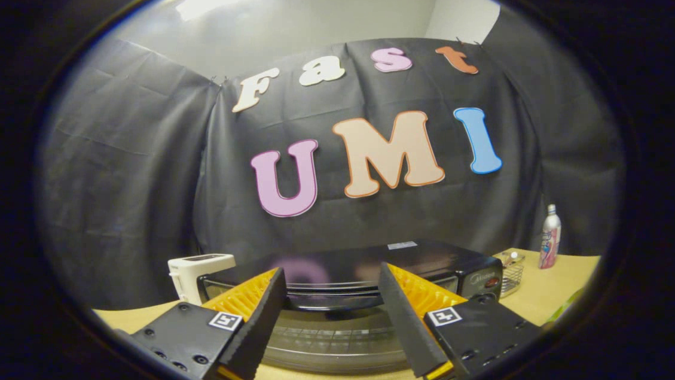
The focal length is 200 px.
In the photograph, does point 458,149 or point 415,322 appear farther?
point 458,149

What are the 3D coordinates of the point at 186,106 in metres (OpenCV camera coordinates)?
(-0.860, -0.556, 0.761)

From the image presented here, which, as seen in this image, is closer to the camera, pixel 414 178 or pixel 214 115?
pixel 414 178

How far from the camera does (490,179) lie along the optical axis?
55.6 centimetres

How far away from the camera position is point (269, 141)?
0.788 m

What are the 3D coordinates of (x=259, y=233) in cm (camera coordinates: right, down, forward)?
(-31.5, 19.9, 73.3)

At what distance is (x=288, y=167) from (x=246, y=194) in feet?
0.774

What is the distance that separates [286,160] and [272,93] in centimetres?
45.9

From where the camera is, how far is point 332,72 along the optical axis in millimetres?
776

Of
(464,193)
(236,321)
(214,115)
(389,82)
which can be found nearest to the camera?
(236,321)

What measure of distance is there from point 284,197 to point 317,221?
167 millimetres

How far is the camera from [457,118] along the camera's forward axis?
60.7 centimetres

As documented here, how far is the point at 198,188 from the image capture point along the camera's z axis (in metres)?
0.806

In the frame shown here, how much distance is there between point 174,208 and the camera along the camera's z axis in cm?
65.9

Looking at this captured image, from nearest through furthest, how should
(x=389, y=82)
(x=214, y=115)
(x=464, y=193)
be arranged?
(x=464, y=193)
(x=389, y=82)
(x=214, y=115)

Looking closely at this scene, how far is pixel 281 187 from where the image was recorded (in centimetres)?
74.1

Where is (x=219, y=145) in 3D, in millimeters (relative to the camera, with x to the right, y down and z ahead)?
(-606, -268, 851)

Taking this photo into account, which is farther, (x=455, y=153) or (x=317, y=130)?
(x=317, y=130)

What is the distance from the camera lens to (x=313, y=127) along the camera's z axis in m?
0.735

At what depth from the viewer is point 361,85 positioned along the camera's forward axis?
28.41 inches

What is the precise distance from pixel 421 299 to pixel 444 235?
58.5 centimetres

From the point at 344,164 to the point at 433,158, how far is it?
0.317m

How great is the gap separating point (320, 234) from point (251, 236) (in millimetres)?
308
